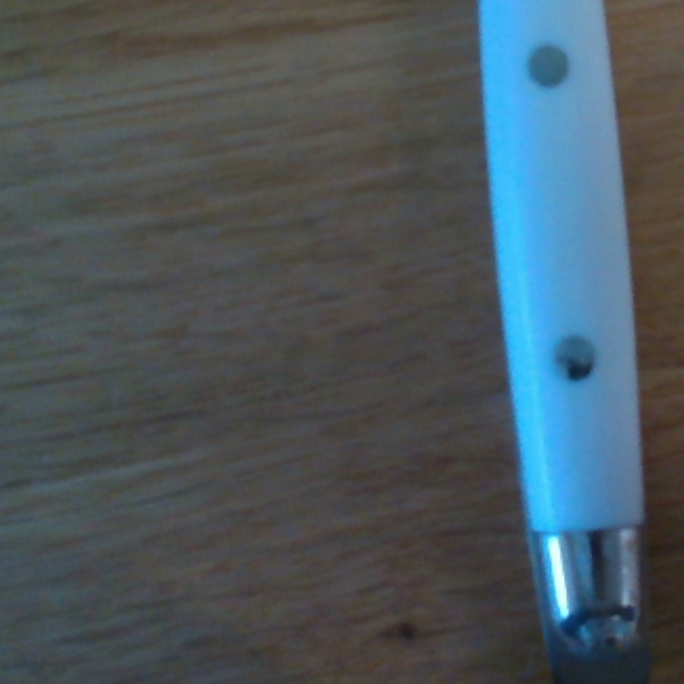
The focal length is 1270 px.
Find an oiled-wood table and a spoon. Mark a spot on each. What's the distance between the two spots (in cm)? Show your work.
Oiled-wood table: pixel (101, 208), depth ≈ 15.7 cm
Spoon: pixel (559, 250), depth ≈ 14.3 cm
Difference in the image plane ≈ 5.5 cm
Depth difference = 15.7 - 14.3 = 1.4 cm
Straight-line distance = √(difference in the image plane² + depth difference²) = √(5.5² + 1.4²) = 5.7 cm
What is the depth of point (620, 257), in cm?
14.5
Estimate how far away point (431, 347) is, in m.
0.155
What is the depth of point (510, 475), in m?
0.153
